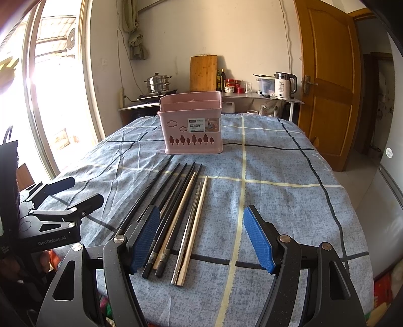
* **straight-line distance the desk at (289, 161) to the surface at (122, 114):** 1751 millimeters.
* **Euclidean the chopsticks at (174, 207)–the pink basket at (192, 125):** 197 millimeters.
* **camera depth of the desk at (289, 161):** 314 millimeters.
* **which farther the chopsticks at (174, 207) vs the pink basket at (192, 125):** The pink basket.
